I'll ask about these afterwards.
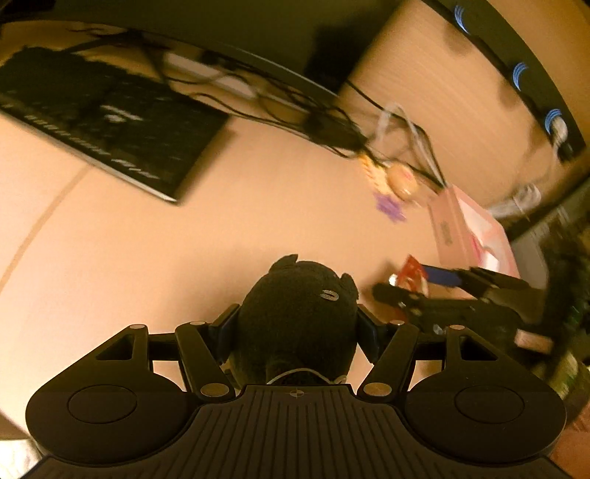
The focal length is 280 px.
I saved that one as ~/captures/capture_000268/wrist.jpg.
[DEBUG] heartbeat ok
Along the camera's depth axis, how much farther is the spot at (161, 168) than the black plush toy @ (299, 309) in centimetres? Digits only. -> 12.2
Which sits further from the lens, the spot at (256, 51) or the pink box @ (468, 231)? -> pink box @ (468, 231)
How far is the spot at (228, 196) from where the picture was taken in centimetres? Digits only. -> 29.3
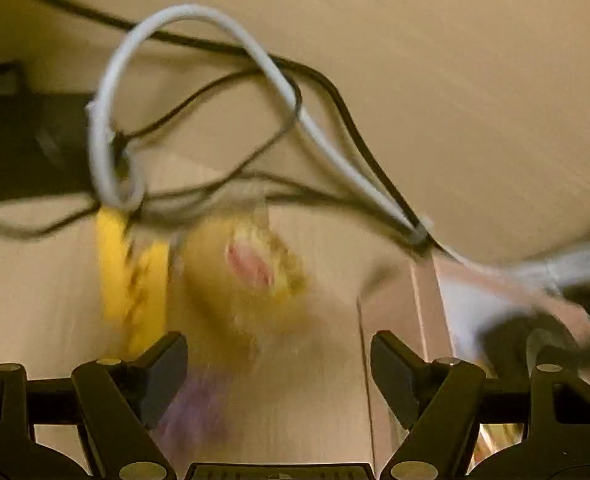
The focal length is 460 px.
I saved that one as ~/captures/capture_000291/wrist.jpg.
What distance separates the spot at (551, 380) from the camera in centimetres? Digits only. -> 8.3
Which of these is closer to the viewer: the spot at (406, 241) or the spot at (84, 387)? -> spot at (84, 387)
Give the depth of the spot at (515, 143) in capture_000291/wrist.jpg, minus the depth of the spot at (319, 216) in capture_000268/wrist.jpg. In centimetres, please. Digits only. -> -5.6
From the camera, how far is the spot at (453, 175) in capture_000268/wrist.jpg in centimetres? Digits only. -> 51.4
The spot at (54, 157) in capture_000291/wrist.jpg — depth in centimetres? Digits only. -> 20.9
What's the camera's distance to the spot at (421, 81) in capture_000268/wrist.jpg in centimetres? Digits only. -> 38.7
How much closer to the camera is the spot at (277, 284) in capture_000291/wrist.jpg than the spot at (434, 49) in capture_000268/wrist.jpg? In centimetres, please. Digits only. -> 11.5
